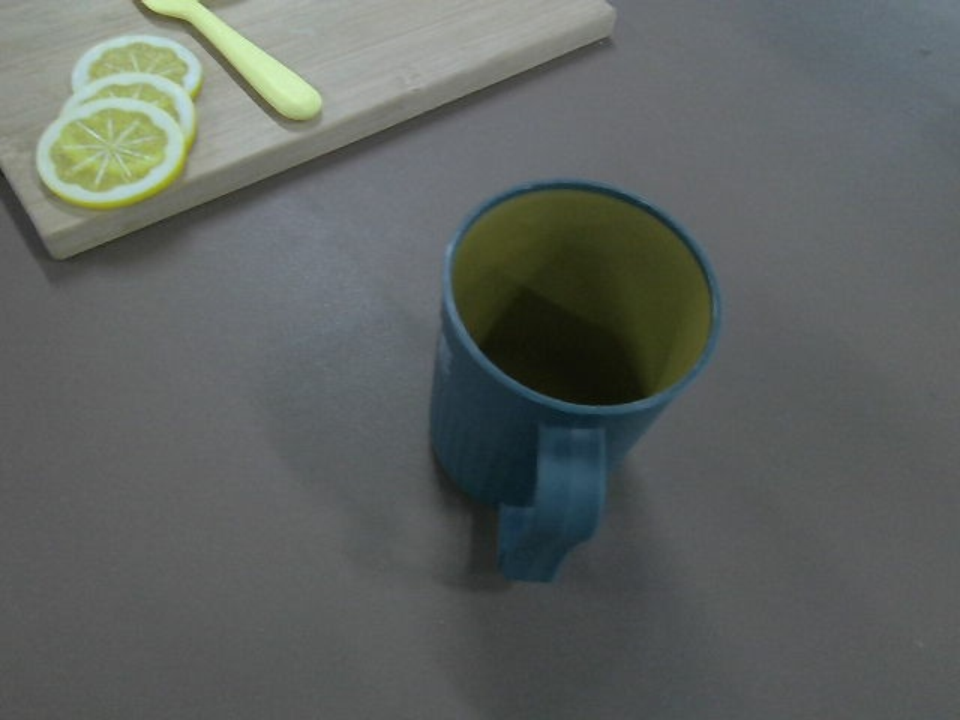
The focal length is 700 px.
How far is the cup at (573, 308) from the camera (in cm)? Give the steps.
Physical size ~ 11.7 cm
Edges: (457, 484), (645, 202)
Size in pixels = sqrt((645 - 457)**2 + (484 - 202)**2) = 339 px
Distance from the camera = focal length * physical size / size in pixels = 700 * 11.7 / 339 = 24.2 cm
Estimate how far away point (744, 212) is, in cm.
36.0
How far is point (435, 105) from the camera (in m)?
0.367
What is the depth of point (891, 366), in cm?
32.0
